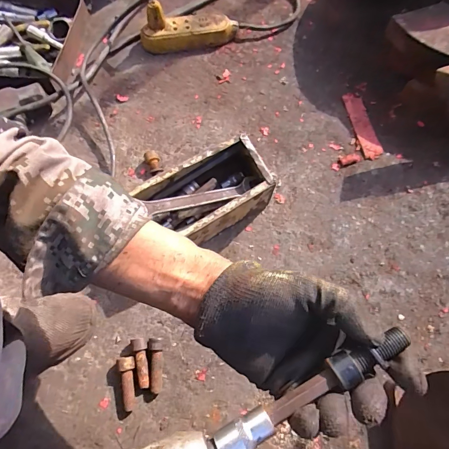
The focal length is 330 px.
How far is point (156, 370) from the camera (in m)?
0.45
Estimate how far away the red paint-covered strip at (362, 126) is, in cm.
60.4
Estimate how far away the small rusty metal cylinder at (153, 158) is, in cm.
56.7
